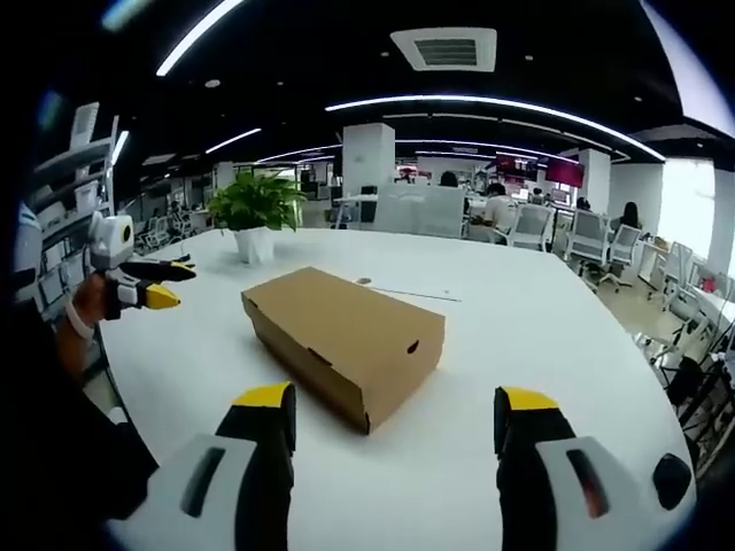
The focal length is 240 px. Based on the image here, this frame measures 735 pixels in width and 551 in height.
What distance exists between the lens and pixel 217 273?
677mm

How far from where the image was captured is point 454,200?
3.489ft

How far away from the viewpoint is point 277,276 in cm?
65.6

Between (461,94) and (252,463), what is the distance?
169.15 inches

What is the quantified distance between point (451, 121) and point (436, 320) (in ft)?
18.440

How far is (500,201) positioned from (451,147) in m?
3.784

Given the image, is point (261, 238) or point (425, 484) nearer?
point (425, 484)

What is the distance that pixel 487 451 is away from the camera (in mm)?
200

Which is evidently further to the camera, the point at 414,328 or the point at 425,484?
the point at 414,328

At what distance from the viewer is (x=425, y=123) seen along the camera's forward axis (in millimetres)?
4628

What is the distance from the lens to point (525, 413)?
0.072 m

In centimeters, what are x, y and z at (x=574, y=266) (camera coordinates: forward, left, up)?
(210.5, -217.2, 15.4)

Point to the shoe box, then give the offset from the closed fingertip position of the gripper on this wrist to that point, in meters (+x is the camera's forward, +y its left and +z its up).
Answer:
[342,333], offset (0.138, 0.057, -0.005)

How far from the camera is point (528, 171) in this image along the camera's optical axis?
2500 millimetres

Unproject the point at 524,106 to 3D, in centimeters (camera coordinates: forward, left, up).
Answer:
(257.1, -222.7, 276.5)

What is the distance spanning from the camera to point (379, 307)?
320mm

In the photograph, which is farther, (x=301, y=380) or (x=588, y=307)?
(x=588, y=307)

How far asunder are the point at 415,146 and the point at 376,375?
615.5 cm

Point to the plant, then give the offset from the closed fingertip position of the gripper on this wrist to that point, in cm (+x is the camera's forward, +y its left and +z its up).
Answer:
[258,212], offset (55.7, 41.6, 27.4)
